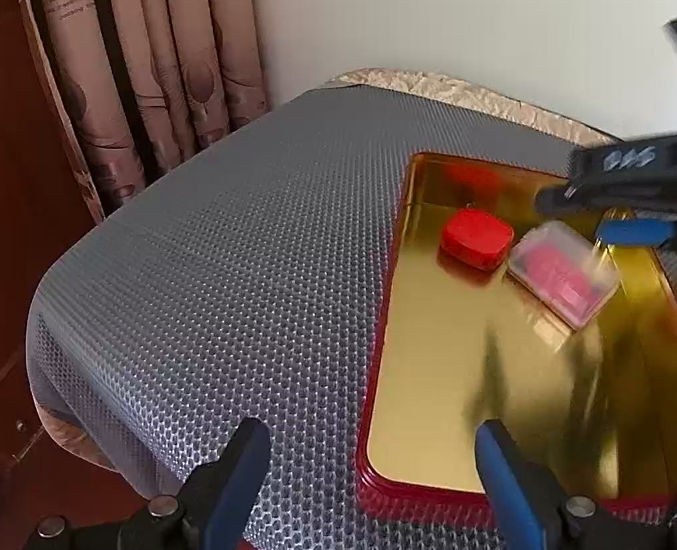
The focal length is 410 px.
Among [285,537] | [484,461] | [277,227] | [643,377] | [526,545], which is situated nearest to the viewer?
[526,545]

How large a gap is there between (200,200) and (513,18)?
47.4cm

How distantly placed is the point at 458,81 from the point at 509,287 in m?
0.406

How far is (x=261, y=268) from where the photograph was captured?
0.286 metres

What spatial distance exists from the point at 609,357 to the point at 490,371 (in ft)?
0.283

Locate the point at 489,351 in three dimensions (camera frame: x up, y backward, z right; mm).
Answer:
(-45, -230, 90)

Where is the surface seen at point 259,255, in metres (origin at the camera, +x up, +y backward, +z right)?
(0.015, -0.296, -0.058)

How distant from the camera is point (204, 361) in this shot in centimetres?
23.5

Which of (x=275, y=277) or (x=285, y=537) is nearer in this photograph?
(x=285, y=537)

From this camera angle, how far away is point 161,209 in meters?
0.350

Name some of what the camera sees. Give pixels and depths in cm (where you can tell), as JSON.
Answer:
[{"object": "red rounded block", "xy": [476, 239], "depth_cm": 27.0}, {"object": "curtain", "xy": [132, 22], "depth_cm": 51.0}, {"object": "red card", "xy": [564, 275], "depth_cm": 24.7}, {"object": "grey mesh mat", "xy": [245, 281]}, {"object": "gold tin tray", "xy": [431, 374], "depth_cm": 22.3}]

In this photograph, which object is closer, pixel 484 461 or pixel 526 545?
pixel 526 545

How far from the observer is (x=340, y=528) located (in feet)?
0.543

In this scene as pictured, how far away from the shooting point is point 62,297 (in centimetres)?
28.7

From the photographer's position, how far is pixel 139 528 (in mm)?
62

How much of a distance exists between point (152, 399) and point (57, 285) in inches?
6.63

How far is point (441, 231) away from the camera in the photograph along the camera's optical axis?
302 millimetres

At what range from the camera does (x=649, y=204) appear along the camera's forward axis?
12.7 cm
